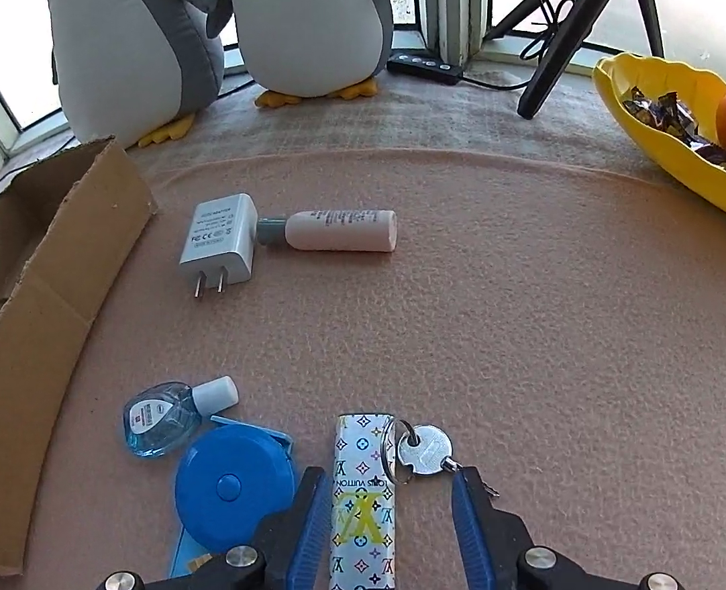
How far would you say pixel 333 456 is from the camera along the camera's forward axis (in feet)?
0.497

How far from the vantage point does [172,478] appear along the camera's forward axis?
154 mm

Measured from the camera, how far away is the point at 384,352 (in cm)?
17.6

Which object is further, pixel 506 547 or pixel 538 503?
pixel 538 503

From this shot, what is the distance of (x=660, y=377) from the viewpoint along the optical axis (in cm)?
15.0

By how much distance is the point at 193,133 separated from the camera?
33.2 cm

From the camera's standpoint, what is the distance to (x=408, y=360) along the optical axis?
0.172 metres

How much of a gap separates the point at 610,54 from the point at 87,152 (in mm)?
467

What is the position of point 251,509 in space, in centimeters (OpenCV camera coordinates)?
(-4.0, 7.2, 12.6)

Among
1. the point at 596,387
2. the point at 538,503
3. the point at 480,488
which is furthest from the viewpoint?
the point at 596,387

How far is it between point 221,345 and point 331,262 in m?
0.068

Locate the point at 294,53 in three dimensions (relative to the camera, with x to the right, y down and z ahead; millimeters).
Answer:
(-55, -193, 285)

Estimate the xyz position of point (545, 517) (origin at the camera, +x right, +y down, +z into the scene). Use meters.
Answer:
(0.067, 0.080, 0.126)

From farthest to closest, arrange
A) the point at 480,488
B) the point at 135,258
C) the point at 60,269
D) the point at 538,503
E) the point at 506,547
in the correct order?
the point at 135,258
the point at 60,269
the point at 538,503
the point at 480,488
the point at 506,547

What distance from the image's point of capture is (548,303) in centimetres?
18.0

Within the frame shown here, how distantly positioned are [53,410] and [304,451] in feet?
0.482

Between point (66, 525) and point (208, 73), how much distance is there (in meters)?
0.353

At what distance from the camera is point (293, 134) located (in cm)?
29.6

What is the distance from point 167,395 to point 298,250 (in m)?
0.099

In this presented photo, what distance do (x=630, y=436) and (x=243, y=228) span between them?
206 millimetres

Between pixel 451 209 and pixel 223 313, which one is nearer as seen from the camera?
pixel 223 313

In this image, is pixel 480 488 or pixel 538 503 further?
pixel 538 503

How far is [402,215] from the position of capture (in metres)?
0.224
